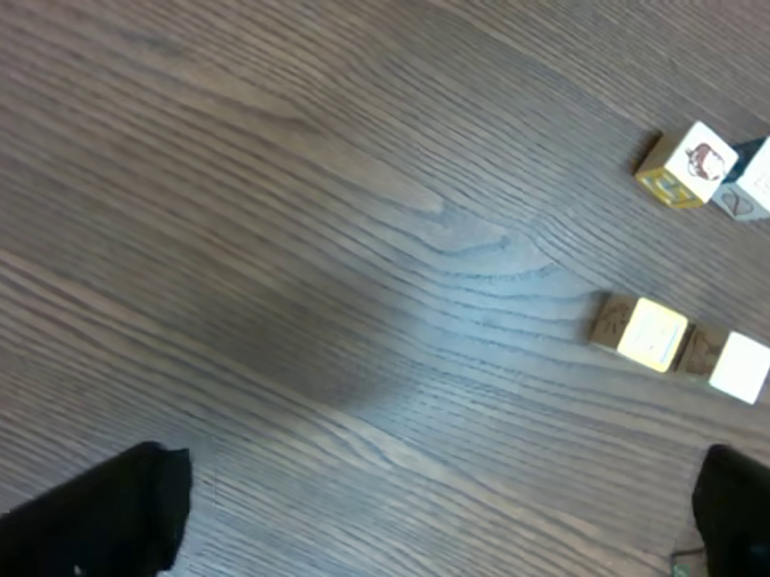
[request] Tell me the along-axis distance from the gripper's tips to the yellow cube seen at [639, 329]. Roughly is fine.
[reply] approx. 0.15m
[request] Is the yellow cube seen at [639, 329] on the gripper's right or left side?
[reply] right
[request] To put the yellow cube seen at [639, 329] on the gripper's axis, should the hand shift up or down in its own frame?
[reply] down
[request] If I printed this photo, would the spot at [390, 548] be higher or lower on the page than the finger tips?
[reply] lower
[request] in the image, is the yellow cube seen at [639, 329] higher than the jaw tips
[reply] yes
